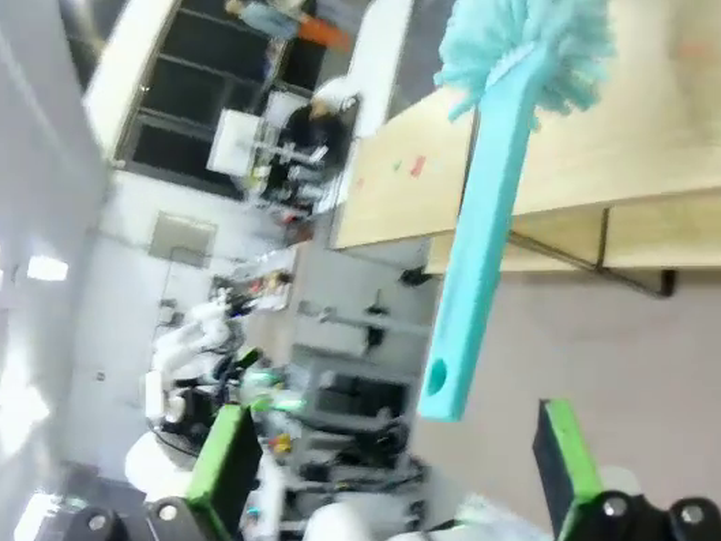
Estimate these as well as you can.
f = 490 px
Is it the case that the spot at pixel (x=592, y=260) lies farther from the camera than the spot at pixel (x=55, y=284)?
No
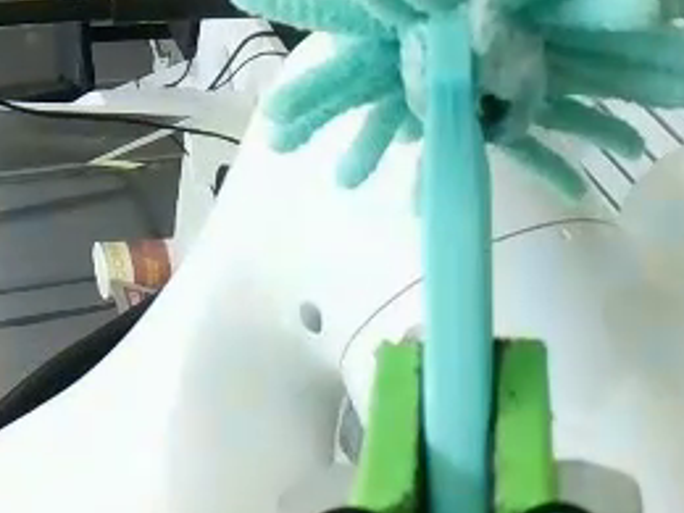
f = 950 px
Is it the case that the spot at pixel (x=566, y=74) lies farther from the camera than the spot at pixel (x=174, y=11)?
No
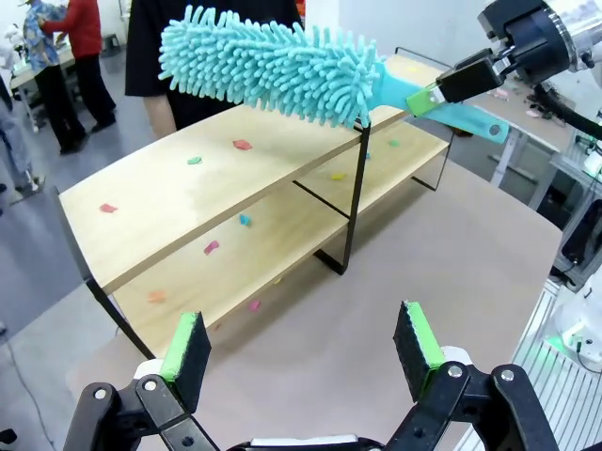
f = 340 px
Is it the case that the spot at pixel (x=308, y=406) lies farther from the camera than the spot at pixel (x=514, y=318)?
No
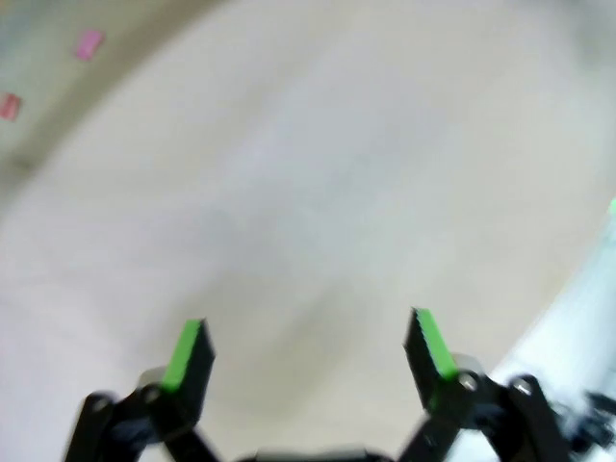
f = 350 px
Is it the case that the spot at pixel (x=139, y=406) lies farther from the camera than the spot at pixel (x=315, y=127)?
No
